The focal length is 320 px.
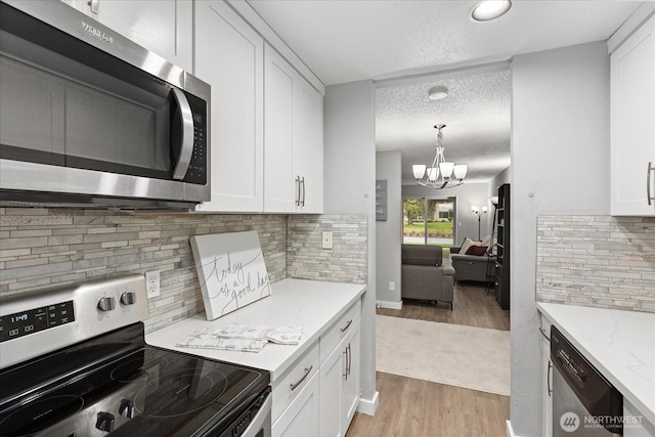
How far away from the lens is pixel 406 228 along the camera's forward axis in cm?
1059

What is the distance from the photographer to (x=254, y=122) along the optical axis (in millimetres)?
1482

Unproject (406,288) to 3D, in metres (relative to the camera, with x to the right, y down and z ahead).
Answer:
(1.20, 1.05, 4.89)

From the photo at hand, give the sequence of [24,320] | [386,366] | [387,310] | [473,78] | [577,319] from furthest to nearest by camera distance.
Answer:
[387,310]
[386,366]
[473,78]
[577,319]
[24,320]

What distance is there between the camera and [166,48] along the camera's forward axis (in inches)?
40.5

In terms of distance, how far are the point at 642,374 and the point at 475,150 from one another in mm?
4667

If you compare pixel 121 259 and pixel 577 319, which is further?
pixel 577 319

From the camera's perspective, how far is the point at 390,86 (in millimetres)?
2252

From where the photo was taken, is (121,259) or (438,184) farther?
(438,184)

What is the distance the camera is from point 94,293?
1.03m

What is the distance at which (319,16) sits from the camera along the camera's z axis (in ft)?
4.94

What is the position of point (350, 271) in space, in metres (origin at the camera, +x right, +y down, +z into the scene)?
(0.16, 0.36, 2.22)

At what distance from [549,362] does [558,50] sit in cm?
167

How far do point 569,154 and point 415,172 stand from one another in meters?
2.48

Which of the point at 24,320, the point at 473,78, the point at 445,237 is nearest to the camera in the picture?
the point at 24,320

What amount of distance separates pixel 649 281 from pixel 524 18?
1.43 m

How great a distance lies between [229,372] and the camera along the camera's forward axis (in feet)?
3.26

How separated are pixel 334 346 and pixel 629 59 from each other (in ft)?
6.43

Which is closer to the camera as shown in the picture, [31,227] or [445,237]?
[31,227]

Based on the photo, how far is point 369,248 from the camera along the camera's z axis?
221cm

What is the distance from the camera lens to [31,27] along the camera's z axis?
2.06ft

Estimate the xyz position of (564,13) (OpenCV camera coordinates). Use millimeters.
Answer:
(1074, -928, 1472)

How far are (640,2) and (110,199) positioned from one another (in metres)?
2.15
